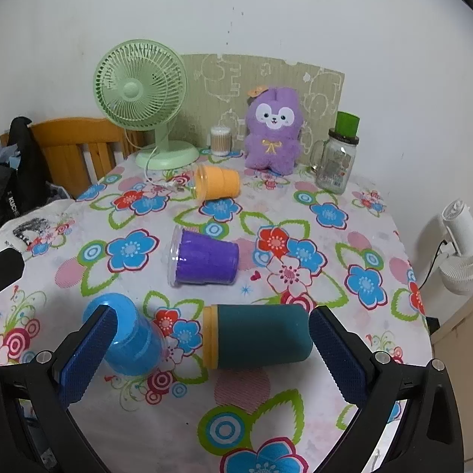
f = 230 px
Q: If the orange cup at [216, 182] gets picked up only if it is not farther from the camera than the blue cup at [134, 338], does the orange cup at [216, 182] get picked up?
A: No.
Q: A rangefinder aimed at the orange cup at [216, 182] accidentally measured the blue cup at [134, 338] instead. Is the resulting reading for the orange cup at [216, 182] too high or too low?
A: Too low.
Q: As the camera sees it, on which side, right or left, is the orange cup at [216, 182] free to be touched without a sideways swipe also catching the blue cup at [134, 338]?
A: Right.
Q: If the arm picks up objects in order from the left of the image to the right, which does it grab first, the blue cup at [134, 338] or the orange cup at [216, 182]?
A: The blue cup.
